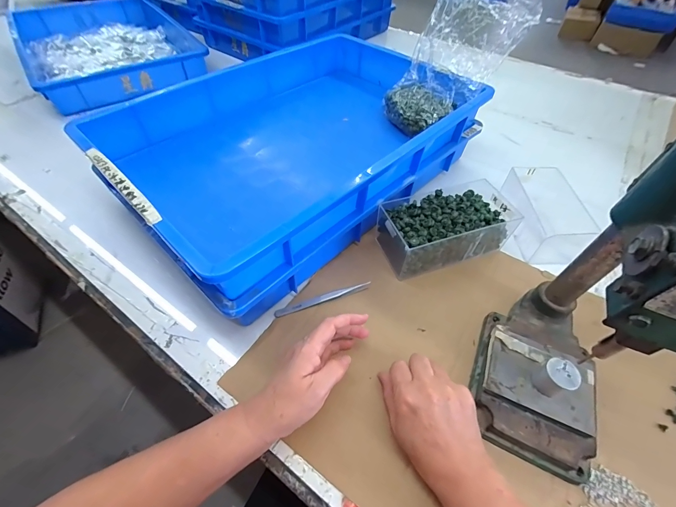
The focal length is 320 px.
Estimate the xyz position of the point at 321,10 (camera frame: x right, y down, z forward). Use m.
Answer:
(-0.042, -0.625, 0.810)

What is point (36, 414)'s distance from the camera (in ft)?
3.547

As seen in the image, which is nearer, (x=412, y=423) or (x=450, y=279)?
(x=412, y=423)

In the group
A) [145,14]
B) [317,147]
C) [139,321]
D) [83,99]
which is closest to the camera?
[139,321]

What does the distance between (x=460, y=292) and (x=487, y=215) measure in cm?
11.6

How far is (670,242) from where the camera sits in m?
0.187

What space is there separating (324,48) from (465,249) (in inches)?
19.97

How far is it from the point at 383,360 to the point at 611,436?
0.787ft

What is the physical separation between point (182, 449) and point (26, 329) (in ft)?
4.207

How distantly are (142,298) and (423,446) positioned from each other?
378 mm

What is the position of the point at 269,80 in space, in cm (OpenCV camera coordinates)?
(-13.0, -32.8, 59.8)

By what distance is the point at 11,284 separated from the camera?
1.077 m

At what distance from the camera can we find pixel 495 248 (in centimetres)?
46.4

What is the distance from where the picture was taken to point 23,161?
0.674m

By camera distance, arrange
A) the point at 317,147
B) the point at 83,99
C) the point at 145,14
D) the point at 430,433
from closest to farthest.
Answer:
the point at 430,433
the point at 317,147
the point at 83,99
the point at 145,14

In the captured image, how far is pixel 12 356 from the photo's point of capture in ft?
3.655

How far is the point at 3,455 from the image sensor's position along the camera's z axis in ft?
3.425

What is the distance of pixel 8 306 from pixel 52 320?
0.499 ft

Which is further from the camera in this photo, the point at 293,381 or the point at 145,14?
the point at 145,14

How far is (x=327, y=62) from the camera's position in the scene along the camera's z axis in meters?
0.665

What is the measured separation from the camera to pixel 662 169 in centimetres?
23.5

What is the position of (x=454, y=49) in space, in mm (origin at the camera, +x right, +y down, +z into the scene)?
(199, -348, 538)

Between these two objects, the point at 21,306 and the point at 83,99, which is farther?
the point at 21,306
